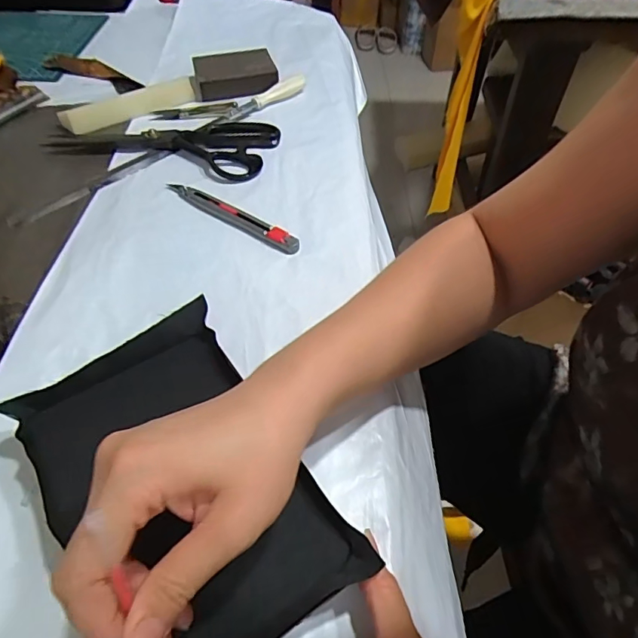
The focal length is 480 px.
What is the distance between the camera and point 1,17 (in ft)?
2.391

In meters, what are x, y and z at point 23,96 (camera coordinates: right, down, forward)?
(-0.361, -0.270, 0.595)

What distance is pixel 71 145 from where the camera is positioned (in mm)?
527

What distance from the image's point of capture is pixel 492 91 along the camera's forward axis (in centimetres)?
129.5

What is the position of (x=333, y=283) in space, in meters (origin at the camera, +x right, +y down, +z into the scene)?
(0.013, -0.030, 0.408)

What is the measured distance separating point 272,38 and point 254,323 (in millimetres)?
531

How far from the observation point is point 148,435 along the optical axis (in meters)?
0.198

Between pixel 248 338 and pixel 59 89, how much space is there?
0.482 meters

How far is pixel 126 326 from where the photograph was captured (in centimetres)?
37.3

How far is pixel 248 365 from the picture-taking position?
35.6 centimetres

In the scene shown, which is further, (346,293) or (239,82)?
(239,82)

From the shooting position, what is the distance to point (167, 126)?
21.66 inches

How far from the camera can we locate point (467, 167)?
1494mm

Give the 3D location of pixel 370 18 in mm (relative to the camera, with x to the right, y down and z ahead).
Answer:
(251, -1455, 2360)

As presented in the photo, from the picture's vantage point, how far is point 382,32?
2.385 m

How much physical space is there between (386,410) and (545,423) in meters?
0.185

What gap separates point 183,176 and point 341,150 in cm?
17.2

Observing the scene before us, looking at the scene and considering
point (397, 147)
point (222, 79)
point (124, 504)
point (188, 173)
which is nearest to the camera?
point (124, 504)

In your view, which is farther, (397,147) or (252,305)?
(397,147)

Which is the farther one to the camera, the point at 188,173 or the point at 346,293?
the point at 188,173

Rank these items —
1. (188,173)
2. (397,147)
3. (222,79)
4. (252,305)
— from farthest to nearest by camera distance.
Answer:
(397,147)
(222,79)
(188,173)
(252,305)

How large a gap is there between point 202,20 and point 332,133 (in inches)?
14.48

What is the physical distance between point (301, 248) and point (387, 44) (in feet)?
7.668
